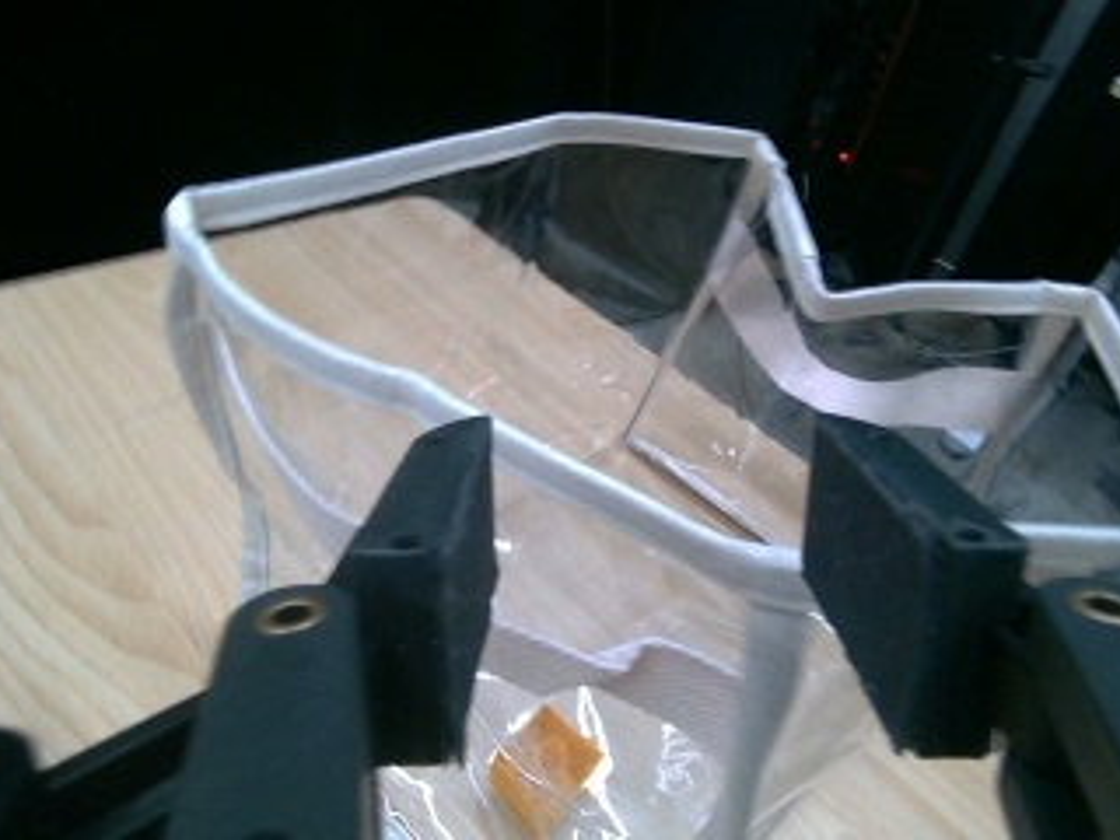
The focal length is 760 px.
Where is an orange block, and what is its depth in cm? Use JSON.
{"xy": [547, 761], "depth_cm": 30.7}
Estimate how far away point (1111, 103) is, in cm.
161.6
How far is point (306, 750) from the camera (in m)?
0.05
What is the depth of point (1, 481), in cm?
36.2
